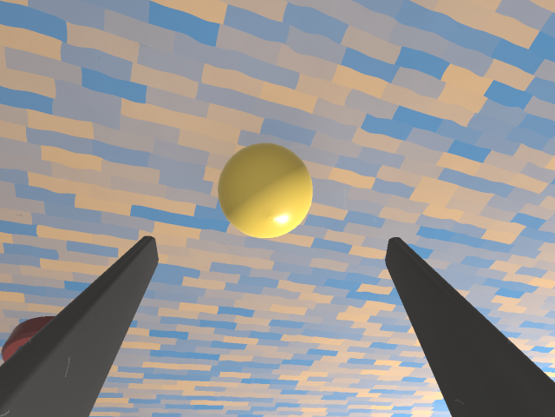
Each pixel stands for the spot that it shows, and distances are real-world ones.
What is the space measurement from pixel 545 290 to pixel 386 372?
228 millimetres

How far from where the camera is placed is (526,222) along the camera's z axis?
1.083ft

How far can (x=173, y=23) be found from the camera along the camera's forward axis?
0.197m

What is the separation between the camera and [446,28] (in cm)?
21.7

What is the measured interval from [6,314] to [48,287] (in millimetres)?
57

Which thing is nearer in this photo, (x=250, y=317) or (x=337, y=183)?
(x=337, y=183)

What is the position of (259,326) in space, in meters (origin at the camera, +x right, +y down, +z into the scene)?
(-0.020, 0.133, 0.371)

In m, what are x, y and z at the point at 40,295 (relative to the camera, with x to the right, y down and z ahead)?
(-0.221, 0.081, 0.305)

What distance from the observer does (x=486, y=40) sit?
22.5cm

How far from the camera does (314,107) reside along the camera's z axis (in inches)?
9.31

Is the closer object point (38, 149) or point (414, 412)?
point (38, 149)

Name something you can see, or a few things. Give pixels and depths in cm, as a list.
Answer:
- ball (264,190): 19.9 cm

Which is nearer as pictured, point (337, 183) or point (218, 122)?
point (218, 122)

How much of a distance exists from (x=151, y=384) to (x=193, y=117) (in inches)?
13.78

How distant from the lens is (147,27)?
196 mm

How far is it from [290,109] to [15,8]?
170mm

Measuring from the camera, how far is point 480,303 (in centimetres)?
39.9

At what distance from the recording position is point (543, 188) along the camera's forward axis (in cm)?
30.7
